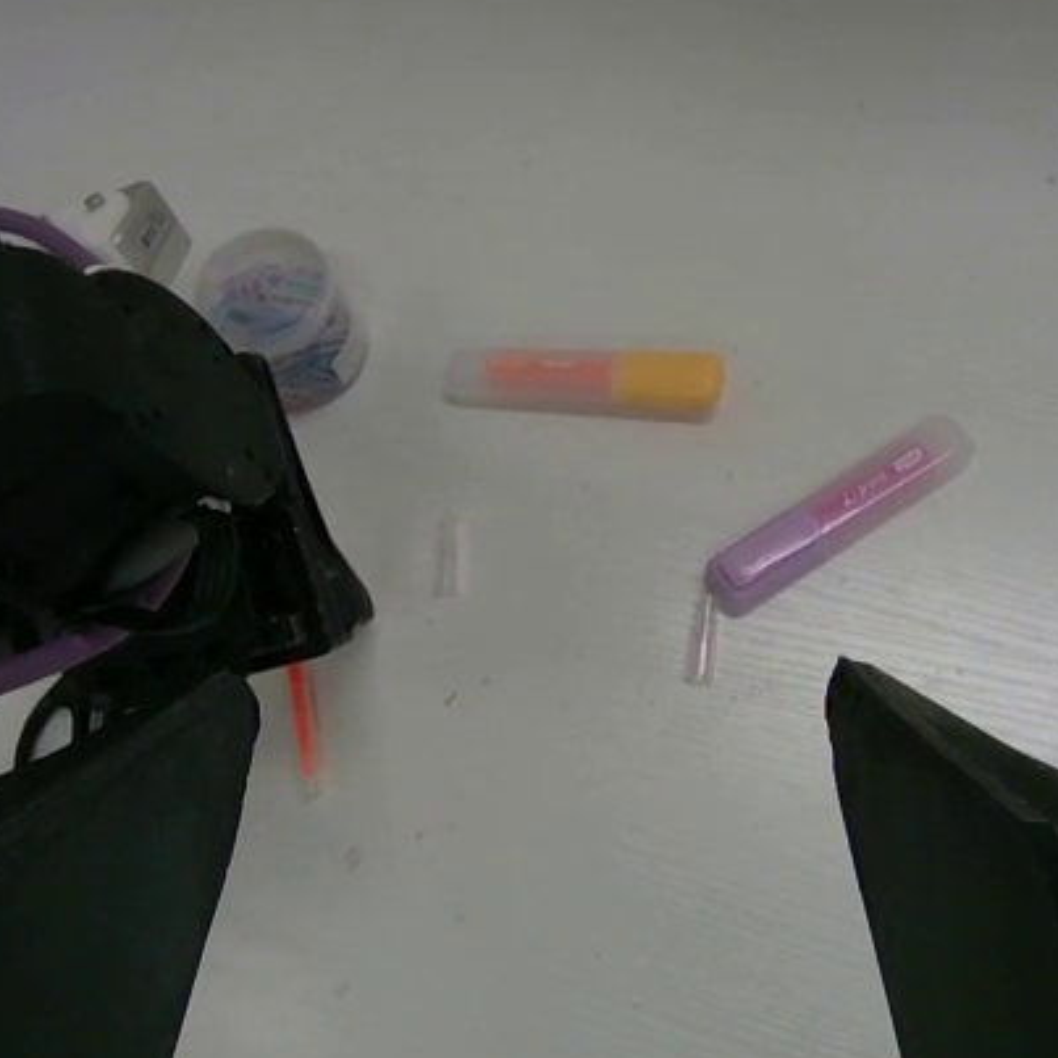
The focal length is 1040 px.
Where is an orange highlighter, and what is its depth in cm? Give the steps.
Pixel: (589, 381)
Edge pixels: (447, 385), (723, 385)
Size in pixels = 723 - 447 = 276 px
True size ~ 11.9 cm
Depth = focal length * true size / size in pixels = 1040 * 11.9 / 276 = 44.8 cm
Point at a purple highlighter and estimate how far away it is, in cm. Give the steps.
Pixel: (838, 515)
Edge pixels: (712, 596), (962, 431)
Size in pixels = sqrt((962 - 712)**2 + (596 - 431)**2) = 300 px
True size ~ 12.2 cm
Depth = focal length * true size / size in pixels = 1040 * 12.2 / 300 = 42.3 cm
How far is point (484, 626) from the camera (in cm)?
41.7
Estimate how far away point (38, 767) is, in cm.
10.5
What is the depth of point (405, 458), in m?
0.448
